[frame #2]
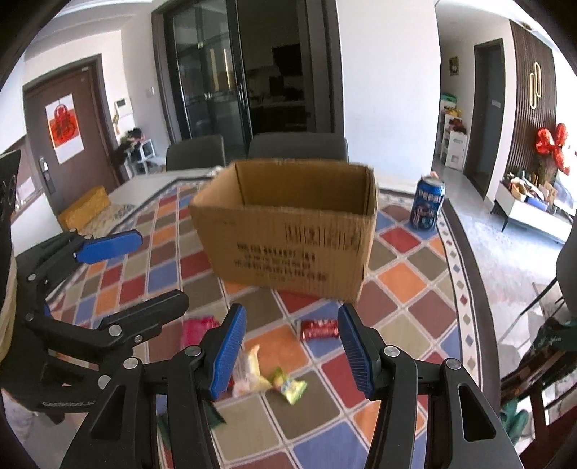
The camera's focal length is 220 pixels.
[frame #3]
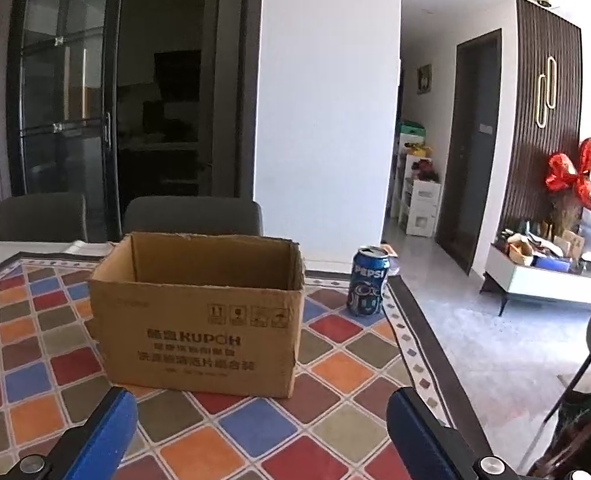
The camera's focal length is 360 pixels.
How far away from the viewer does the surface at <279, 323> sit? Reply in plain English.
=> Roughly 35.6 centimeters from the viewpoint.
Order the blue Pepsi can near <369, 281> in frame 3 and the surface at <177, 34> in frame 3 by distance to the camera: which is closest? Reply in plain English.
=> The blue Pepsi can near <369, 281> in frame 3, by the look of it.
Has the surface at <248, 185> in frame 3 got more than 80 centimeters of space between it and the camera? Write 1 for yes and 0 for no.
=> 1
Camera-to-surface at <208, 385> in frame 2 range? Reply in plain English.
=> Estimated at 6.4 centimeters.
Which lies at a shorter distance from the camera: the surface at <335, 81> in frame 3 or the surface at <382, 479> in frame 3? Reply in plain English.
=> Looks like the surface at <382, 479> in frame 3.
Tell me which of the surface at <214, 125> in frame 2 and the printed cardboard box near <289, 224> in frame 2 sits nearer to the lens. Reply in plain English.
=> the printed cardboard box near <289, 224> in frame 2
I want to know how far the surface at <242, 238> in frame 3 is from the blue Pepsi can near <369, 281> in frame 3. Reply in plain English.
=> ~22.7 centimeters
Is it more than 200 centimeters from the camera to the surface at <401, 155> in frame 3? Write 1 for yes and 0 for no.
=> 1
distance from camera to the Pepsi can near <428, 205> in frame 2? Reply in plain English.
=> Close to 37.1 centimeters.
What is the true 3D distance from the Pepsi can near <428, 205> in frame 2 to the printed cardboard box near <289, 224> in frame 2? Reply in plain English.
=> Just about 30.8 centimeters.
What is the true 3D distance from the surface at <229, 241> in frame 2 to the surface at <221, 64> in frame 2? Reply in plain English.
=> Approximately 176.3 centimeters.
